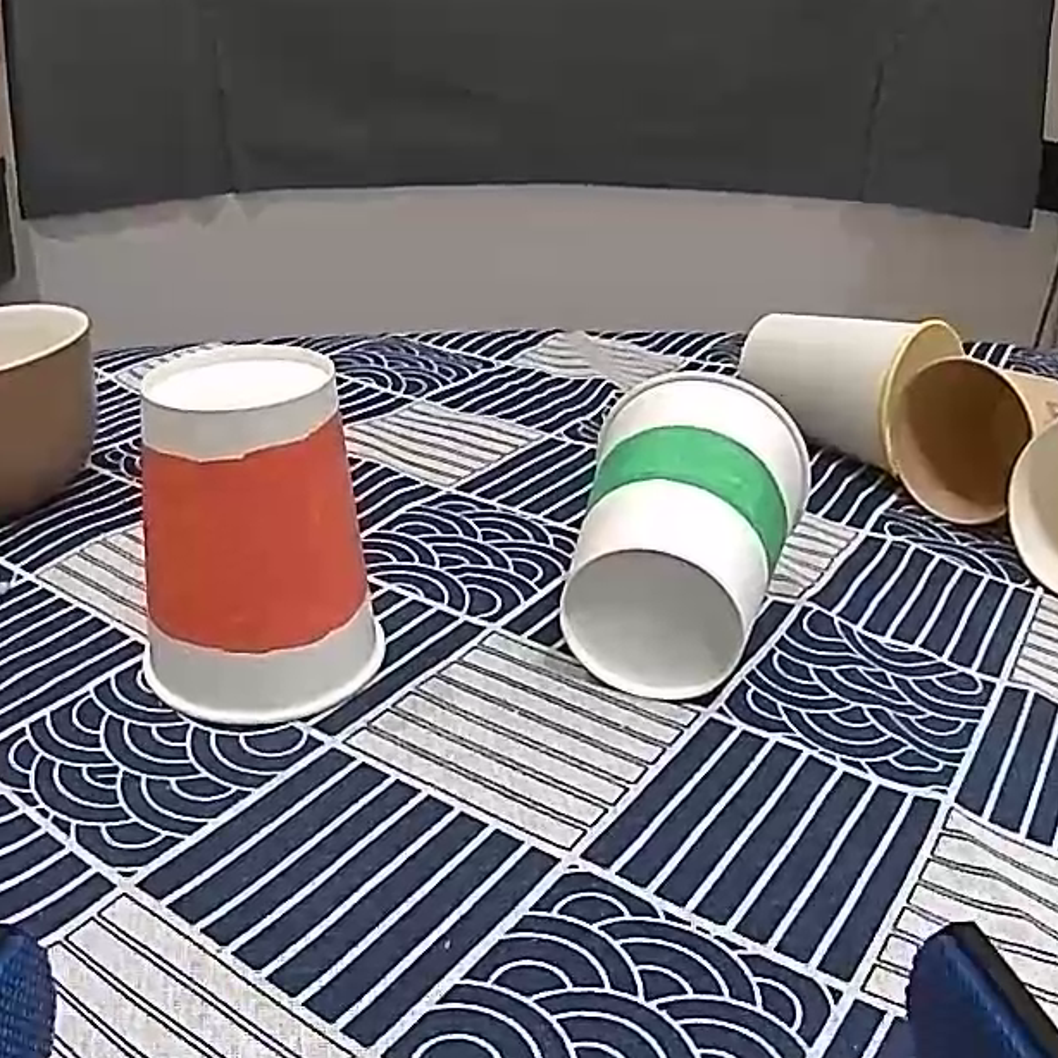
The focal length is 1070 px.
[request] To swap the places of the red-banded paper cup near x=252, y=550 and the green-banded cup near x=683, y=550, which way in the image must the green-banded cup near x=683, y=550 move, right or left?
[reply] left
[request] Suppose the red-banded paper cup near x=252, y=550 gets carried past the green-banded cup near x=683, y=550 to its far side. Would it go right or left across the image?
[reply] right
